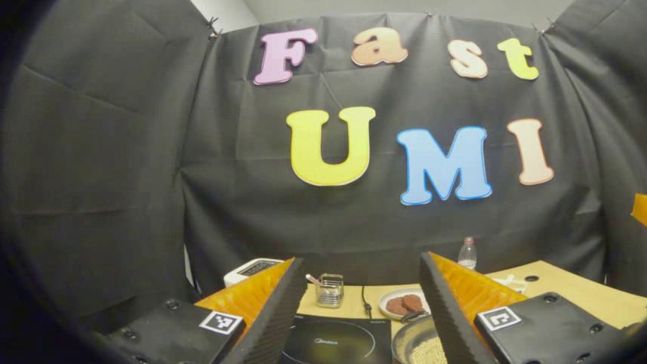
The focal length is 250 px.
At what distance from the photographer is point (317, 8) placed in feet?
6.821

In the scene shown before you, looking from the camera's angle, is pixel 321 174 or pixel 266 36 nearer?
pixel 321 174

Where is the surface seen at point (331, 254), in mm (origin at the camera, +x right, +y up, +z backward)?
(25, -318, -900)

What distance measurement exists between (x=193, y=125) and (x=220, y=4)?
173.1 centimetres

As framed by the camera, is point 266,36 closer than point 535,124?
No

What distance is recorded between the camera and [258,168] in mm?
964

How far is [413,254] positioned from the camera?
2.779 feet

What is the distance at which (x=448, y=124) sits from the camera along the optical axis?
0.867 metres

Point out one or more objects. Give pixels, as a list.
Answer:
- black induction cooktop [334, 361]

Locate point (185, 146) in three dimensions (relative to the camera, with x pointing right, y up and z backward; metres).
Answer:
(-0.654, 0.161, -0.993)

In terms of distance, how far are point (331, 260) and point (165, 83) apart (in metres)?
1.117

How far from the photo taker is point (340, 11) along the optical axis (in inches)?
82.61

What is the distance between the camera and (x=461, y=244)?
807 millimetres

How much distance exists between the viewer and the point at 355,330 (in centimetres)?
48.9

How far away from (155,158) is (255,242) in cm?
56.7

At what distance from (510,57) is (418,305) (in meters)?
1.339

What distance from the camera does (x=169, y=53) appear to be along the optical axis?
0.824 m

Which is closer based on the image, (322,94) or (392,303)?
(392,303)
